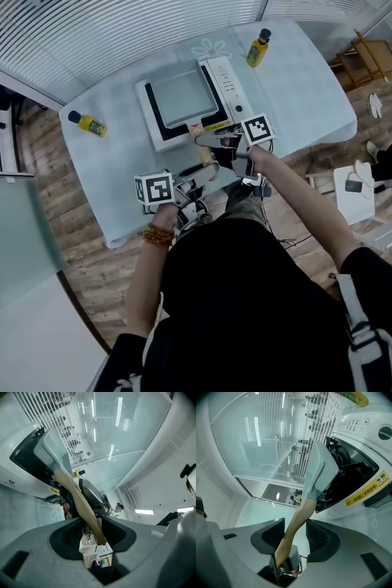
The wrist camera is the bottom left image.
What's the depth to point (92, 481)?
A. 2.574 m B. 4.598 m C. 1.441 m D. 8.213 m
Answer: C
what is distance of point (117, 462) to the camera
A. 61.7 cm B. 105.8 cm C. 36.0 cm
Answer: B
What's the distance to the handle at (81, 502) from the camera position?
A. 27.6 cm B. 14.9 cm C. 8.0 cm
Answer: C
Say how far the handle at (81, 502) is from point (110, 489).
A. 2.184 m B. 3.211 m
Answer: B
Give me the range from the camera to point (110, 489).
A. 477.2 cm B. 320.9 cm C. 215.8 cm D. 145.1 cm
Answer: B
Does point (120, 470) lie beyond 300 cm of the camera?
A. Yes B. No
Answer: B
